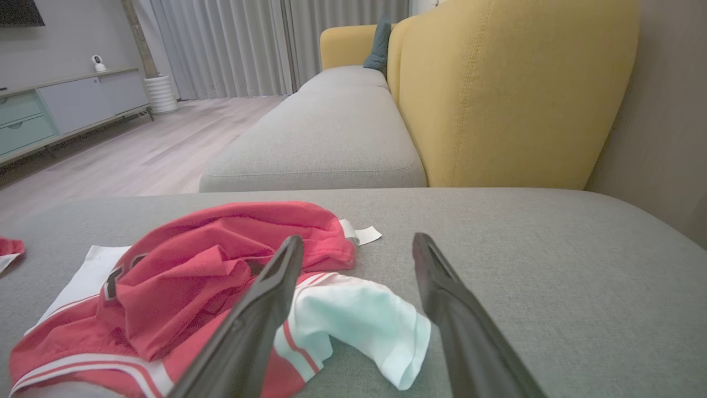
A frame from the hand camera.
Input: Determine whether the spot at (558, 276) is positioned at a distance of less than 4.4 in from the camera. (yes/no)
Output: No
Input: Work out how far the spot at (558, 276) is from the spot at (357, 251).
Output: It's about 8.1 in.
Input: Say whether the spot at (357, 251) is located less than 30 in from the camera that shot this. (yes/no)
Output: Yes
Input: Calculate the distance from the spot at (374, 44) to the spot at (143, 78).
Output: It's about 95.8 in.
